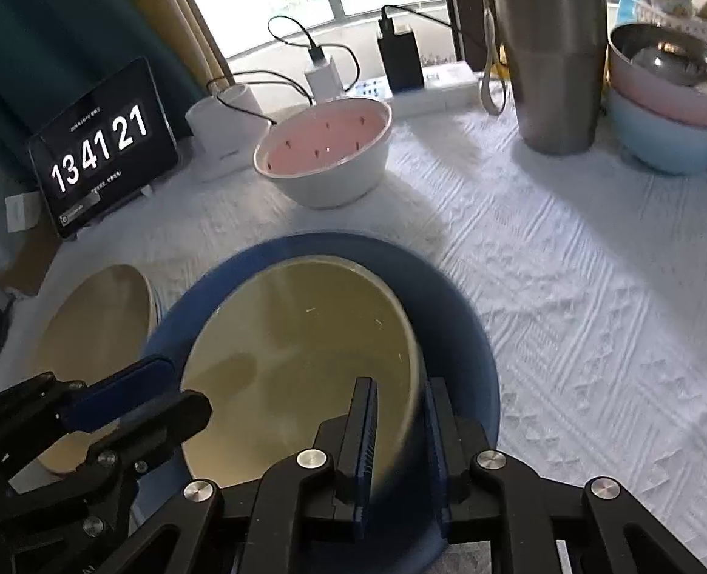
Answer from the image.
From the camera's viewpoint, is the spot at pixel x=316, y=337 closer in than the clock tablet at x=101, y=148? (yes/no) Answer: yes
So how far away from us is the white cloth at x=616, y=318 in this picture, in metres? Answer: 0.176m
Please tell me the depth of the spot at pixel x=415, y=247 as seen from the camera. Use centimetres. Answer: 25.5cm
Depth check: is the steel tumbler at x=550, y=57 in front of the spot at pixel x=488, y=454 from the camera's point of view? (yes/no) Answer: no
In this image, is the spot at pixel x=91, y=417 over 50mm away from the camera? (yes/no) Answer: yes
